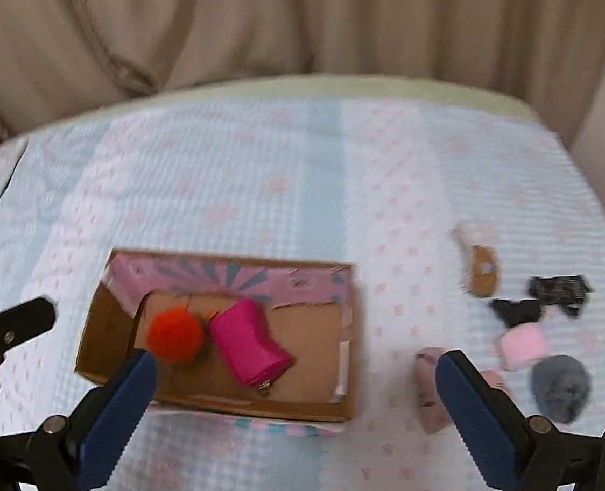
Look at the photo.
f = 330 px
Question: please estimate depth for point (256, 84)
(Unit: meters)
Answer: 0.756

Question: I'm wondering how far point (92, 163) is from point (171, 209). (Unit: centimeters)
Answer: 32.0

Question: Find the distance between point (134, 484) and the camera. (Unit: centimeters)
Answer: 29.7

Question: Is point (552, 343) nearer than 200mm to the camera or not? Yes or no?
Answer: no

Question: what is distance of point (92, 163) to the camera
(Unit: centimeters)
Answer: 65.5

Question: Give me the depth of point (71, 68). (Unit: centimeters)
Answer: 67.9

